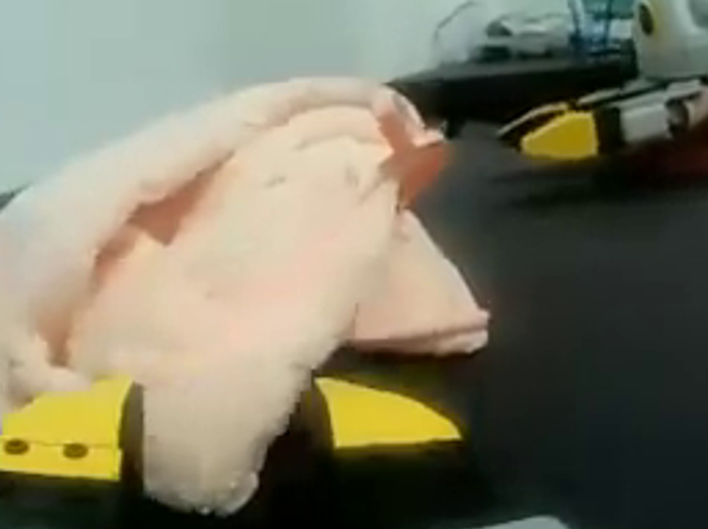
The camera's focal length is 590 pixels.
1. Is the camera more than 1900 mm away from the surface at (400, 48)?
nope
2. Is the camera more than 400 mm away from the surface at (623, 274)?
nope
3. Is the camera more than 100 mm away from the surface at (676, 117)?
yep
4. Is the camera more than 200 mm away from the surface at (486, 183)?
yep
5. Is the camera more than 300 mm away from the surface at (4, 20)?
yep
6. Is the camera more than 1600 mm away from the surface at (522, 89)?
nope
